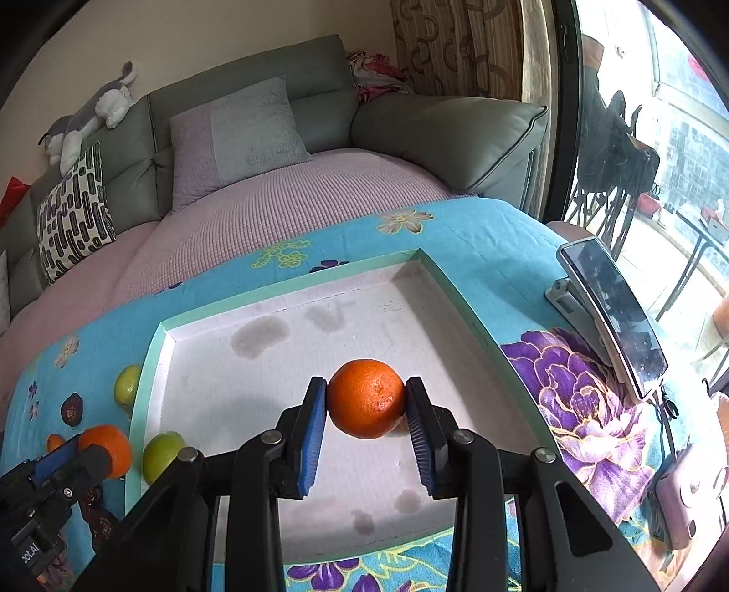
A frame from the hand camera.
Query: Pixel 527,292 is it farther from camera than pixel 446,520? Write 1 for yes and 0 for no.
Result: 1
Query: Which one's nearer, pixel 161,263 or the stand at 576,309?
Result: the stand at 576,309
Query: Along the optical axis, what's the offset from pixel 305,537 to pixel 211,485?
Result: -6.6 cm
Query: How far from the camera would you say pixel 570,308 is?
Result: 22.5 cm
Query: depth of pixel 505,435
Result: 16.0 cm
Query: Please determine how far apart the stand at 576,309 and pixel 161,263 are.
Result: 61.6 cm
